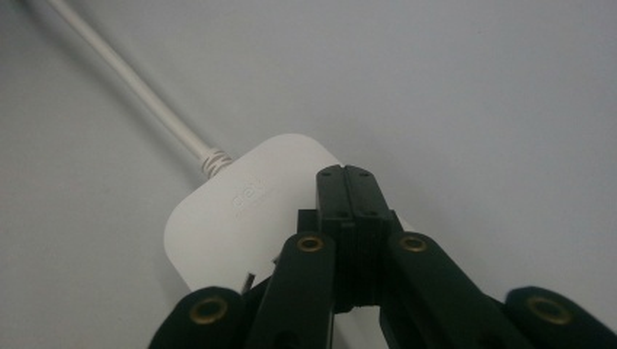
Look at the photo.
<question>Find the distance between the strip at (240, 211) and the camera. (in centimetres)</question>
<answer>11.1 cm</answer>
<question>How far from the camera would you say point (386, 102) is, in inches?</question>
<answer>6.9 in</answer>
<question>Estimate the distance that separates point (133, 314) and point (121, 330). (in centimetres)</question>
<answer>0.6 cm</answer>
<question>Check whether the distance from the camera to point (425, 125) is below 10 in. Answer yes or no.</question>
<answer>Yes</answer>
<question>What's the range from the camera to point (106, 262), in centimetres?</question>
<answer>13.1 cm</answer>
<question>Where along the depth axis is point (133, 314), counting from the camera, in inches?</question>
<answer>4.8 in</answer>
